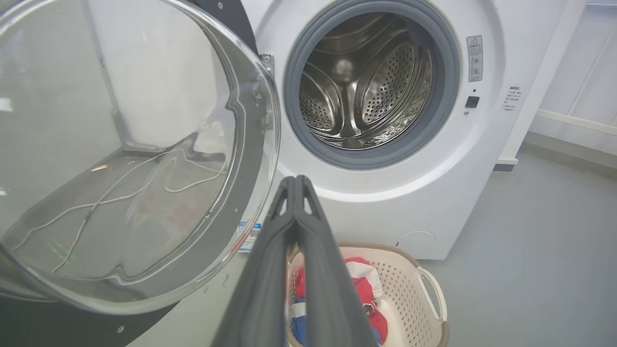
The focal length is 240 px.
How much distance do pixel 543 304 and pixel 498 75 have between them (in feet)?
2.07

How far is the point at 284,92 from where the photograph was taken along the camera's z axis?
1.496 ft

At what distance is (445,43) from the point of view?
1.349 feet

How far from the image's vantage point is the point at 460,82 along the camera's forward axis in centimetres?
45.0

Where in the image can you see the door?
(120, 120)

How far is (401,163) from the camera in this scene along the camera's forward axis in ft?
1.77

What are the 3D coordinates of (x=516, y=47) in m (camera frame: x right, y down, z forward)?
(0.371, -0.209, 0.394)

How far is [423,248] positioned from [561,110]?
1649 millimetres

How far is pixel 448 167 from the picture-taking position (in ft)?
1.72

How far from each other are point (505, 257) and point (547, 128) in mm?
1401

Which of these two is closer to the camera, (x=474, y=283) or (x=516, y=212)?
(x=474, y=283)

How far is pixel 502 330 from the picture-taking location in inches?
21.19

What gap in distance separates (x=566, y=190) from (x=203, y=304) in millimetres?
1591

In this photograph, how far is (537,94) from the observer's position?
40.09 inches

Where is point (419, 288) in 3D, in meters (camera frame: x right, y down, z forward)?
(0.243, 0.262, 0.498)

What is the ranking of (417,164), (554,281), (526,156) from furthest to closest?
1. (526,156)
2. (554,281)
3. (417,164)

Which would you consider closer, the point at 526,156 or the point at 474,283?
the point at 474,283

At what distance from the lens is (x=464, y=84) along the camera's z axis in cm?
44.8
